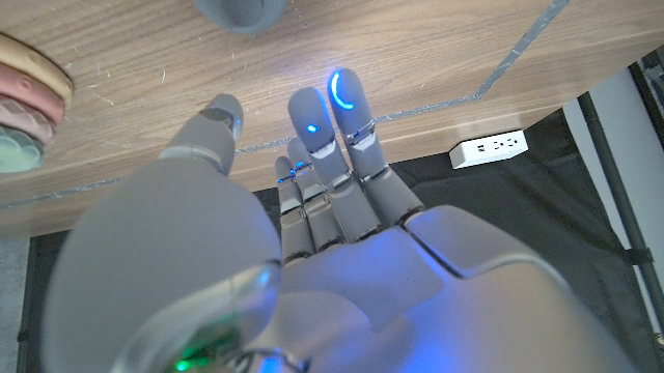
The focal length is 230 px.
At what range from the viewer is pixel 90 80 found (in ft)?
0.660

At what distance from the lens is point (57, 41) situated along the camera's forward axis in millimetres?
166

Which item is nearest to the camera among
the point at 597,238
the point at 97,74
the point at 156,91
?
the point at 97,74

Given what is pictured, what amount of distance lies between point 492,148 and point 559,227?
220 millimetres

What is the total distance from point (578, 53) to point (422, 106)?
18.0 centimetres

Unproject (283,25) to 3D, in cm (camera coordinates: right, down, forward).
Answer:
(-3.4, -12.1, 18.3)

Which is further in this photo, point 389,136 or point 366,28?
point 389,136

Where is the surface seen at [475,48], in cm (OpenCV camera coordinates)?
(15.7, -14.0, 24.5)

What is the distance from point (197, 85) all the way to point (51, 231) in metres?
0.834

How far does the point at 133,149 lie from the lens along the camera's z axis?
32.3 centimetres

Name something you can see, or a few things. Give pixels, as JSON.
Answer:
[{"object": "grey disc", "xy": [241, 10]}]

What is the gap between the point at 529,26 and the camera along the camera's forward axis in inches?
9.02

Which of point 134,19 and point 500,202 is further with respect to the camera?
point 500,202

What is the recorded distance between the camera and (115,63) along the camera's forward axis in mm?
190

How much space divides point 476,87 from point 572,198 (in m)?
0.414

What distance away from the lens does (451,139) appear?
50.7 centimetres

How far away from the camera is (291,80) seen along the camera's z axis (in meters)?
0.244

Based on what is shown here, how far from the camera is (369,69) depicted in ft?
0.822
